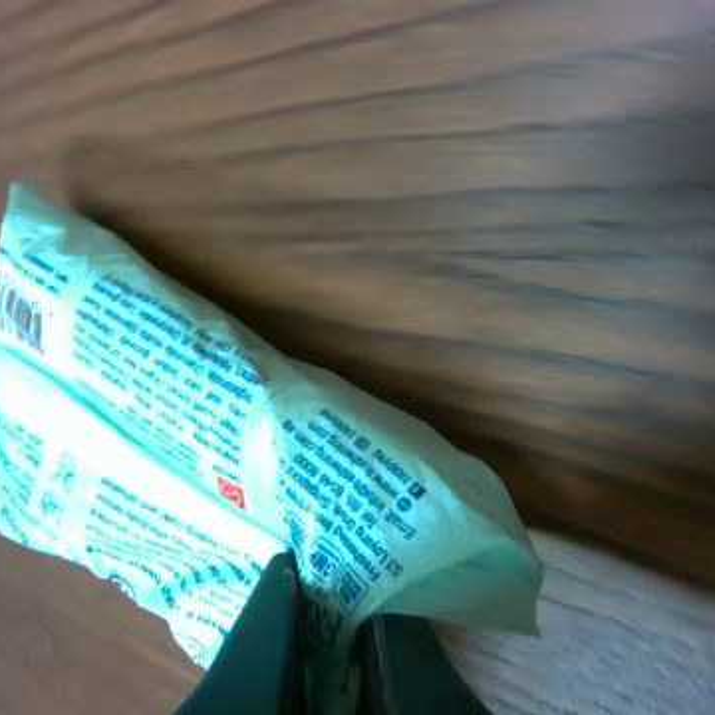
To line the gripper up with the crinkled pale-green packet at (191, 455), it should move 2.4 centimeters to the left and 1.1 centimeters up.
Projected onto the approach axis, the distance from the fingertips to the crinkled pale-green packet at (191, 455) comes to 1.9 centimeters.
